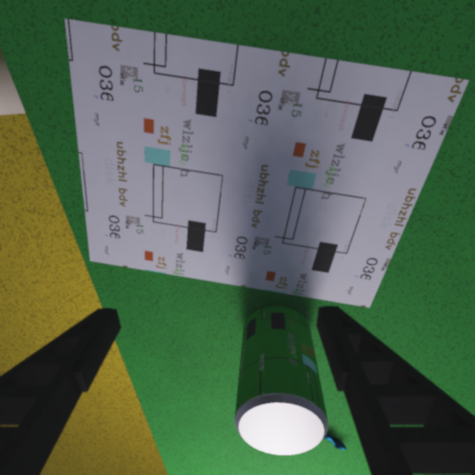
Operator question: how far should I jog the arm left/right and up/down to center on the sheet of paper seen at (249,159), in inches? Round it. right 1; up 1
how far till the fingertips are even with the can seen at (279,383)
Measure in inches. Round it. 3
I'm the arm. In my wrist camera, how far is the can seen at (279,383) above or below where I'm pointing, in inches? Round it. down 5
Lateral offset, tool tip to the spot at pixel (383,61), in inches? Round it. right 4
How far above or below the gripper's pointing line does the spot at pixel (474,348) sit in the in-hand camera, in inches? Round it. down 7
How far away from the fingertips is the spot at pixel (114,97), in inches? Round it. 8
